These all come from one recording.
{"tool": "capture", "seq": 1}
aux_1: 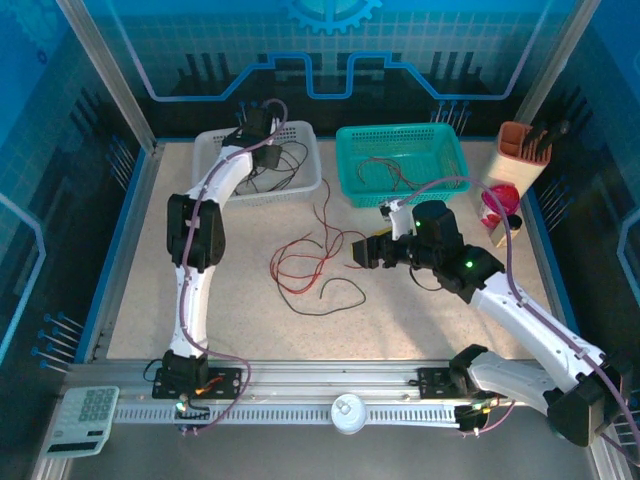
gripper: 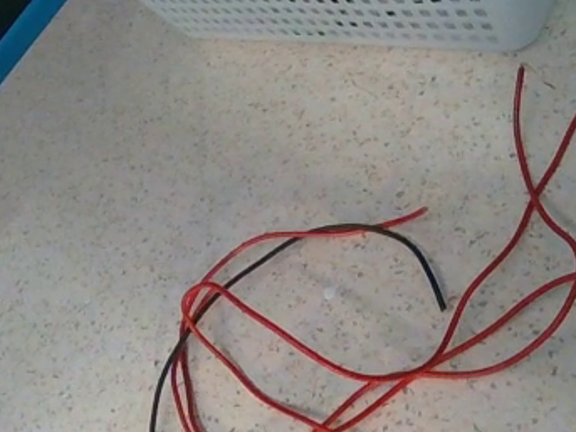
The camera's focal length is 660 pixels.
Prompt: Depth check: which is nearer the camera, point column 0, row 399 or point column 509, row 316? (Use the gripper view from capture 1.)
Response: Point column 509, row 316.

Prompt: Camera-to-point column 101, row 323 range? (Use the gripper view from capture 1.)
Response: 43.1 centimeters.

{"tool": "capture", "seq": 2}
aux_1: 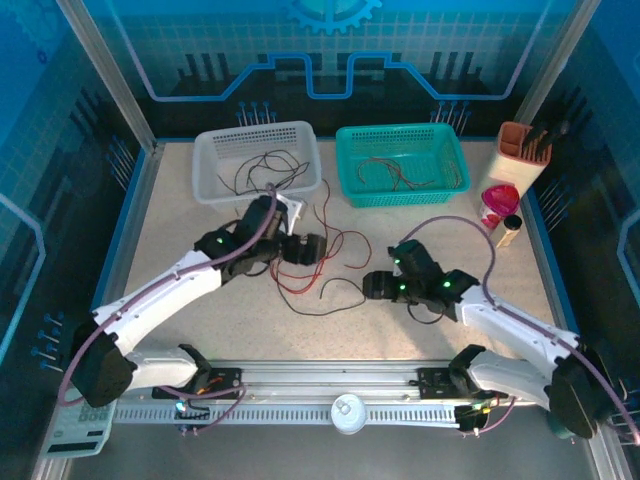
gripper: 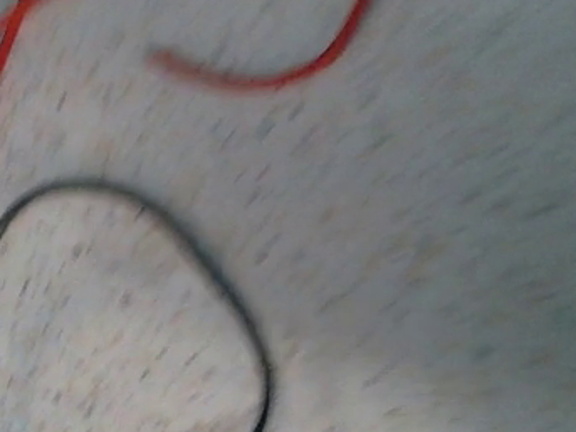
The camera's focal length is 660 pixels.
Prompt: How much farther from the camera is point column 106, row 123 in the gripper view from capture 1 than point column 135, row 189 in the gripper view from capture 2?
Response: 35.1 centimeters.

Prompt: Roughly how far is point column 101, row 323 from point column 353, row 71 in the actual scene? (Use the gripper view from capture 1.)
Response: 24.0 centimeters.

